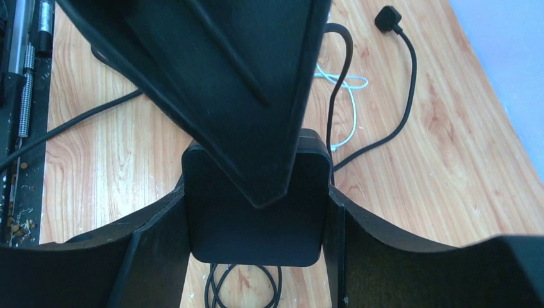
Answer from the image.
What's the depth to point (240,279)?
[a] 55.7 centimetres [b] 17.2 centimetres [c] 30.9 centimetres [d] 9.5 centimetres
c
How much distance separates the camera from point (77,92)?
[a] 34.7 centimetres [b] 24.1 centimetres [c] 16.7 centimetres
a
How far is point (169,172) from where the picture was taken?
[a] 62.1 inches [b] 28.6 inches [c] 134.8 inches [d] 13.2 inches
d
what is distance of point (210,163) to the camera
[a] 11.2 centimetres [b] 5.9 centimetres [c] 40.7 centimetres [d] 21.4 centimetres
a
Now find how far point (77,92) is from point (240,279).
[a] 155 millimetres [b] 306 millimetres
b
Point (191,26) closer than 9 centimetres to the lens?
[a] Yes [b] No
a
